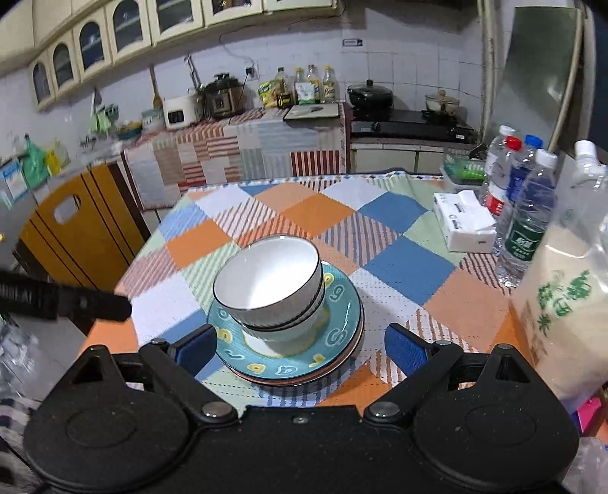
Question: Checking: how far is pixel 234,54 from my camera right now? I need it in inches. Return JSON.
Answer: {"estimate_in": 53.7}

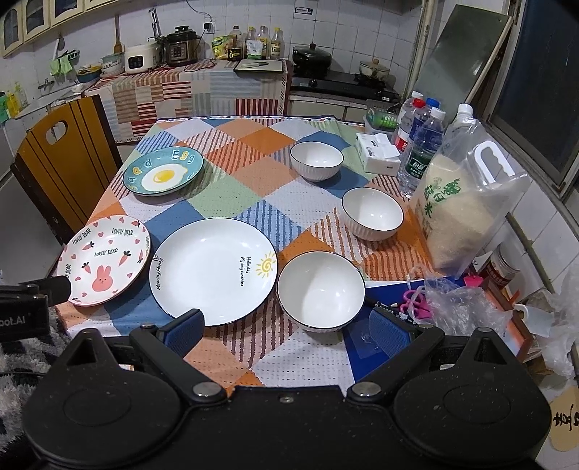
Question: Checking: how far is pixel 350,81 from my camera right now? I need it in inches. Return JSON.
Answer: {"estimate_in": 56.8}

